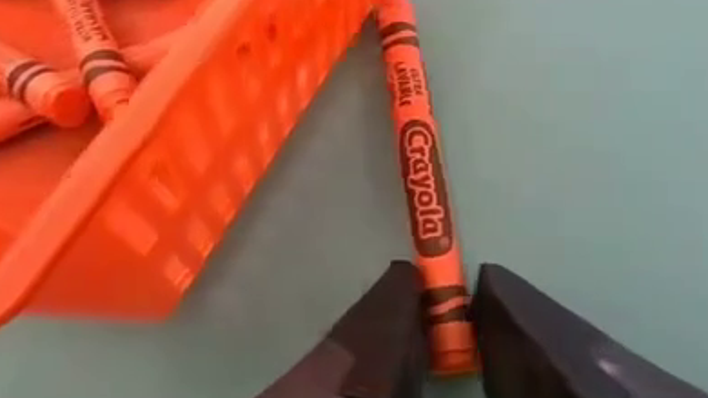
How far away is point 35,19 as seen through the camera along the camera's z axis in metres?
0.131

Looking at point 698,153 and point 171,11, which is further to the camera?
point 171,11

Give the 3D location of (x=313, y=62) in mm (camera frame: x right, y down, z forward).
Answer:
(-7, -24, 103)

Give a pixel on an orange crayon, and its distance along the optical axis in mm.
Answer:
(418, 168), 102 mm

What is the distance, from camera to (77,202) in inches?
2.52

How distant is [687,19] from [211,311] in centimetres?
10.6

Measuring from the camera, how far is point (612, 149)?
104 millimetres

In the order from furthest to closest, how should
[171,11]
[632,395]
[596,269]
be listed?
[171,11], [596,269], [632,395]

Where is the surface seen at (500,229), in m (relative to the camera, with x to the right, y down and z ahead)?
(0.026, 0.005, 0.102)

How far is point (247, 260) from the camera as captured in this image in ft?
0.349

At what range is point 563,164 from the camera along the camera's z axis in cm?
10.4

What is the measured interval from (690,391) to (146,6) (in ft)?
0.409

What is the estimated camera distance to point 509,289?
0.298 ft

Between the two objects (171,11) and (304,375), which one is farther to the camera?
(171,11)

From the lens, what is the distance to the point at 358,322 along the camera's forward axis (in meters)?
0.081

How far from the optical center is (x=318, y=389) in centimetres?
6.3

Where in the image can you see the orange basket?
(200, 131)

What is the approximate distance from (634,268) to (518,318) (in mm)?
30

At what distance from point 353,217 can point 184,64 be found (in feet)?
0.151
